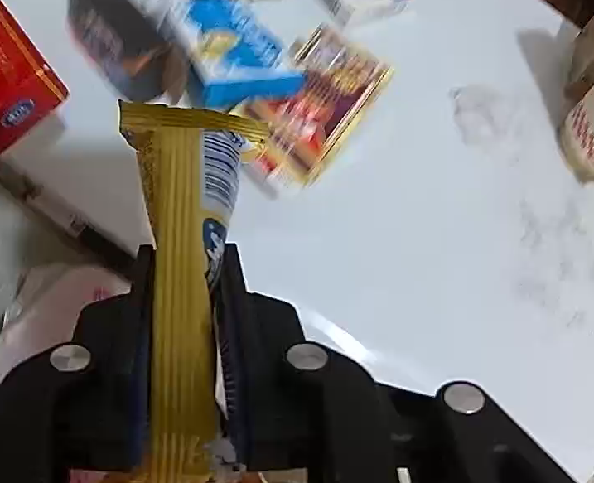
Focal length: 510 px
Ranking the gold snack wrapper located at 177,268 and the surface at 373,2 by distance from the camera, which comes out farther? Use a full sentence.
Of the pair the gold snack wrapper located at 177,268 and the surface at 373,2, the one farther out is the surface at 373,2.
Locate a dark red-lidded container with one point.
I don't see a dark red-lidded container.
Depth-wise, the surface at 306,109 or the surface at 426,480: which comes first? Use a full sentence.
In the depth comparison of the surface at 306,109 and the surface at 426,480, the closer one is the surface at 426,480.
